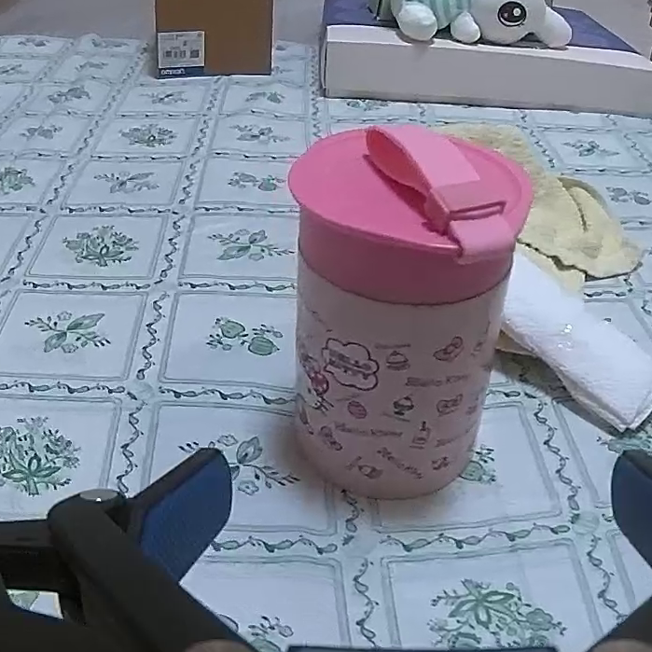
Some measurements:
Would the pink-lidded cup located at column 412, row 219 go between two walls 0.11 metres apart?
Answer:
yes
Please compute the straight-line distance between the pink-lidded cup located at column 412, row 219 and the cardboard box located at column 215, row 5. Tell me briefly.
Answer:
Somewhere around 0.510 metres.
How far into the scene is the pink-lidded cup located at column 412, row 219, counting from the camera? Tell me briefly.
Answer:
About 0.225 metres from the camera.
